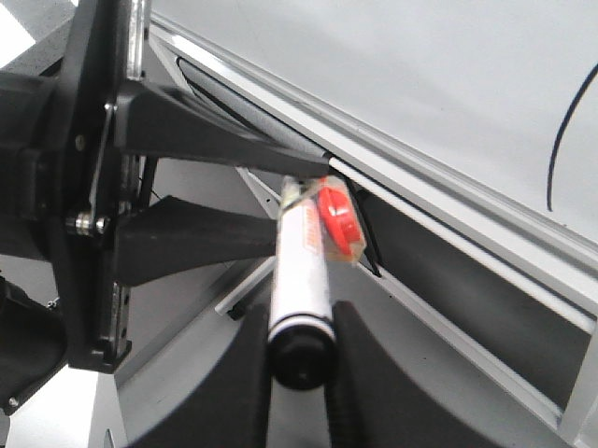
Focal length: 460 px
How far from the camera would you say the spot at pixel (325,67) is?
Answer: roughly 35 cm
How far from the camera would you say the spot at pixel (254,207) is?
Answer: roughly 119 cm
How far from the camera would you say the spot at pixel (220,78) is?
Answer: roughly 62 cm
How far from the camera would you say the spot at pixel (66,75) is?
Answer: roughly 15 cm
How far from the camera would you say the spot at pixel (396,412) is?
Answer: roughly 7 cm
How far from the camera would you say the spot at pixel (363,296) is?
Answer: roughly 123 cm
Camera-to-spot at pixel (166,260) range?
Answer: roughly 16 cm
